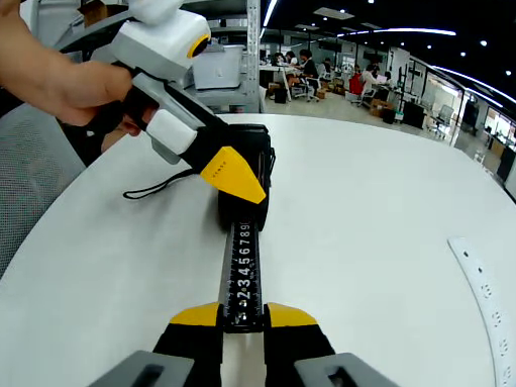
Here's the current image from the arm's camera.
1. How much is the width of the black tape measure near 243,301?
20 millimetres
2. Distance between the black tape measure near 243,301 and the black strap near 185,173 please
206 millimetres
